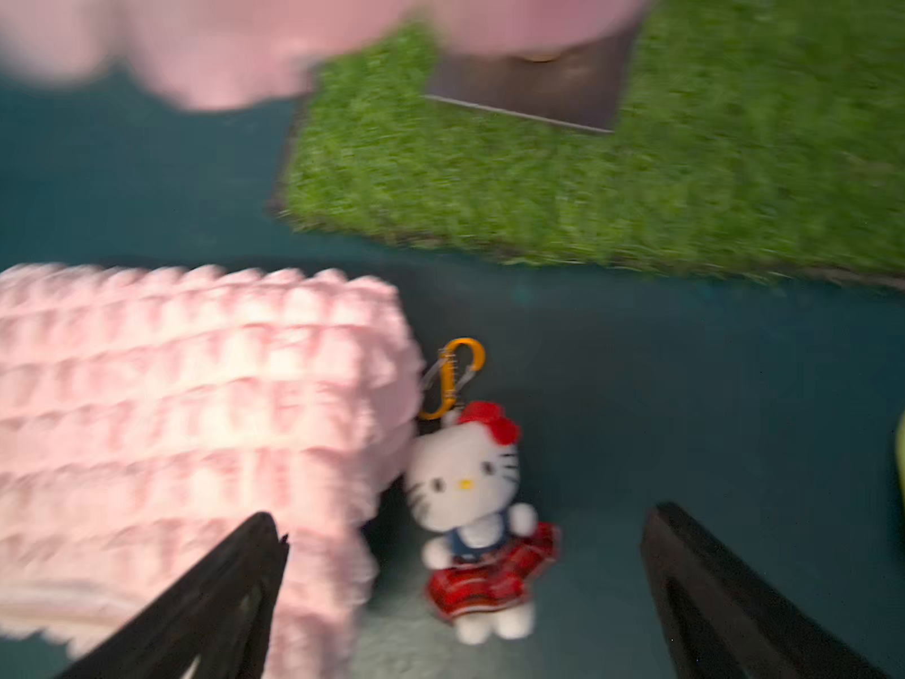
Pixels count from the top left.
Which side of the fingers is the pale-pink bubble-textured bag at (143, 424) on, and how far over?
Roughly 14.8 centimetres left for the pale-pink bubble-textured bag at (143, 424).

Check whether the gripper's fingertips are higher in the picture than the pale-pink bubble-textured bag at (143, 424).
No.

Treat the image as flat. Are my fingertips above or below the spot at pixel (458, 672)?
In the image, the fingertips are above the spot at pixel (458, 672).

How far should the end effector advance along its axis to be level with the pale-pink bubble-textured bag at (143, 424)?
7.8 centimetres or so.

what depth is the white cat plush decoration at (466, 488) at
About 18.1 centimetres.

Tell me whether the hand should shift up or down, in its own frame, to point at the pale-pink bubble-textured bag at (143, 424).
To aim directly at the pale-pink bubble-textured bag at (143, 424), the end effector must shift, in its own frame, down.

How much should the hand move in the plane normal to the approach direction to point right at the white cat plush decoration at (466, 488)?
In the gripper's frame, pointing the fingers straight at the white cat plush decoration at (466, 488) calls for a shift of 0.6 centimetres right and 5.8 centimetres down.

